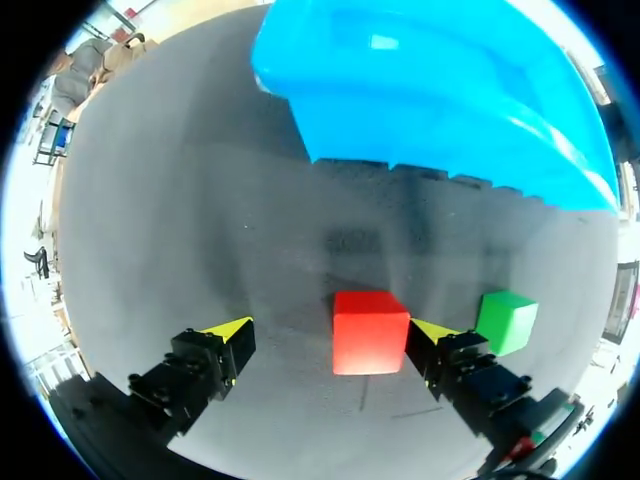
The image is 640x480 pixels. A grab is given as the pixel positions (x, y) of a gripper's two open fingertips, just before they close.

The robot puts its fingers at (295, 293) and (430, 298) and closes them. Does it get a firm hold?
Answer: Yes

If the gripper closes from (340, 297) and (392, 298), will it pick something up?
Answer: No

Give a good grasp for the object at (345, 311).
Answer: [[309, 323], [415, 322]]

